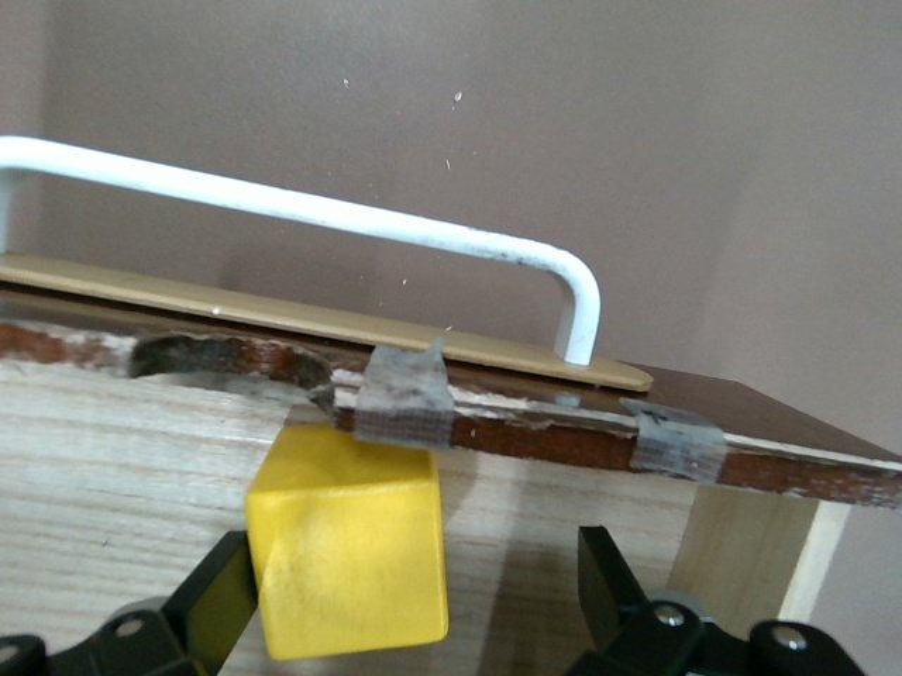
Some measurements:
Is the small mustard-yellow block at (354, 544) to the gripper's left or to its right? left
